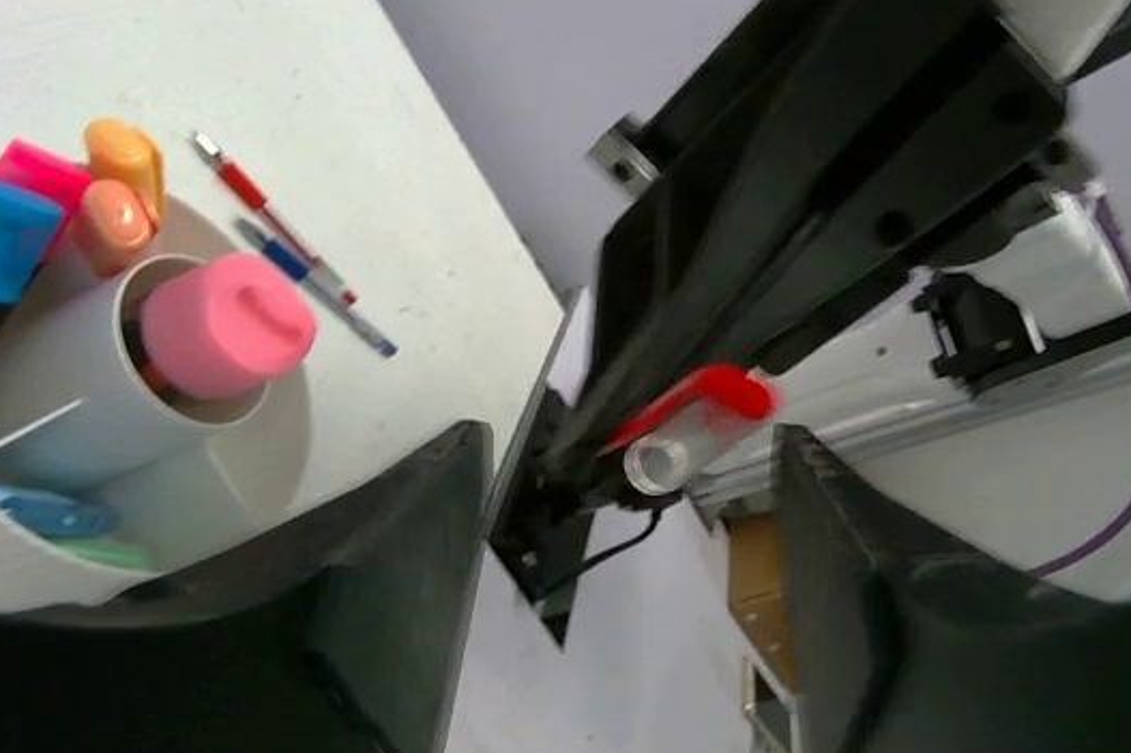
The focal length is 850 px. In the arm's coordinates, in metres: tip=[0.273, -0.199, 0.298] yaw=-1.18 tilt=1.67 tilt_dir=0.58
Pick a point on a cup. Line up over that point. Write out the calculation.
Cup: at (84, 385)
Where the gripper would land: (627, 439)
Error right in the image ≈ -0.023 m
Error up in the image ≈ 0.088 m
Image right, in the arm's axes = (cos(yaw), sin(yaw)) = (cos(-1.18), sin(-1.18)) = (0.381, -0.925)
Image up, in the arm's axes = (-sin(yaw), cos(yaw)) = (0.925, 0.381)
Move = error right × image right + error up × image up = -0.023 × (0.381, -0.925) + 0.088 × (0.925, 0.381) = (0.073, 0.055) m
Goal = tip + move = (0.273, -0.199) + (0.073, 0.055) = (0.346, -0.144) m
Distance to move = √(0.073² + 0.055²) = 0.091 m
Lined up before moving (within 0.02 m)? 0.091 ≥ 0.02, so no
